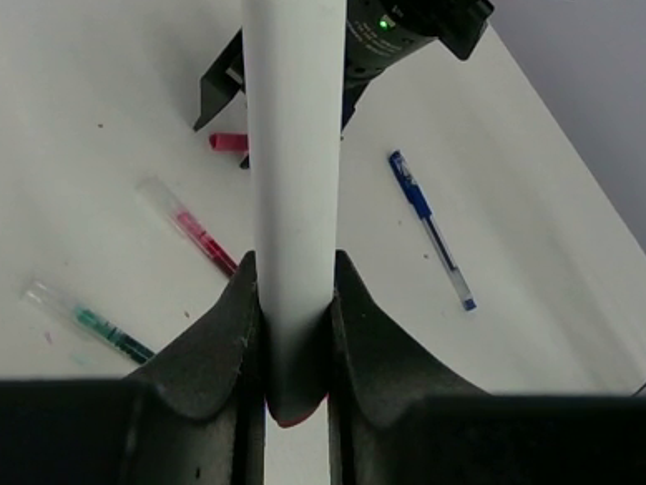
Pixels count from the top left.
Pixel <457, 289>: more than 290 mm from the lens or not? (Y/N) Y
Between pixel <402, 382> and pixel <171, 449>, which is nearer the lens? Reply in plain English. Going with pixel <171, 449>.
Estimate the distance that separates pixel <83, 185> and pixel <402, 382>. Use mm. A rough figure will do. Reply in plain English. The distance is about 353 mm.
In this picture, how far from the camera is pixel <203, 389>, in mm? A rough figure will do. Reply in plain English. Estimated at 76 mm.
What's the camera's distance to pixel <306, 122>, in mm? A rough figure will do. Reply in plain English. About 85 mm.
Does pixel <470, 117> lie beyond 1500 mm of the camera? (Y/N) N
Calculate the distance from pixel <171, 449> to pixel <470, 117>. Use mm. A rough figure will do. Reply in plain English. It's about 668 mm.
